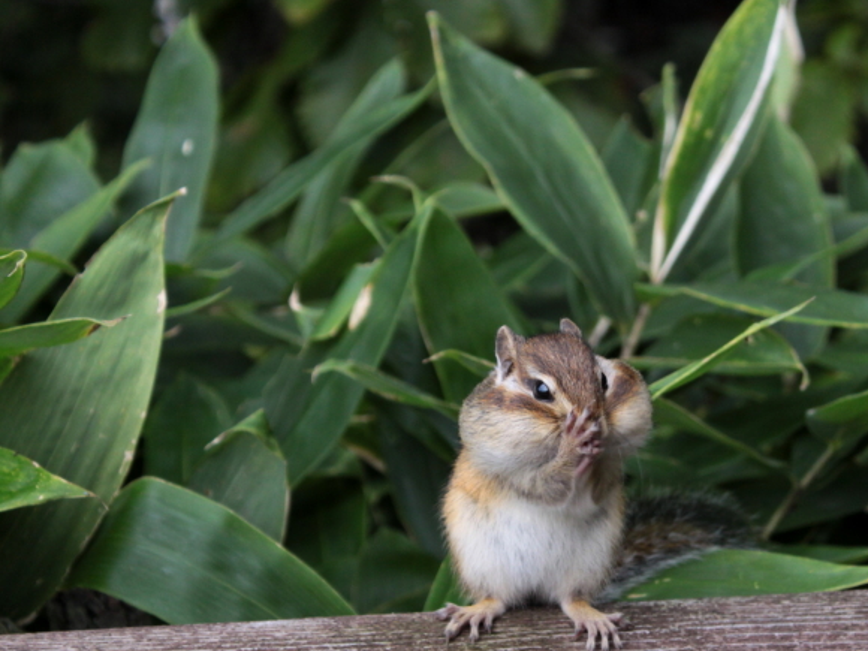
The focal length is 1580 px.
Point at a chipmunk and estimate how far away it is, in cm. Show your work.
Location: (542, 481)
Endpoints: (476, 639), (569, 322)
Span in the image = √((569 - 476)² + (639 - 322)²) = 330 px
Physical span ≈ 10.5 cm
Depth = focal length · physical span / span in the image = 1580 · 10.5 / 330 = 50.3 cm
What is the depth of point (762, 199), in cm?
69.7
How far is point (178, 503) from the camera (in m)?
0.539
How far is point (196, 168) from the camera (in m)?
0.724
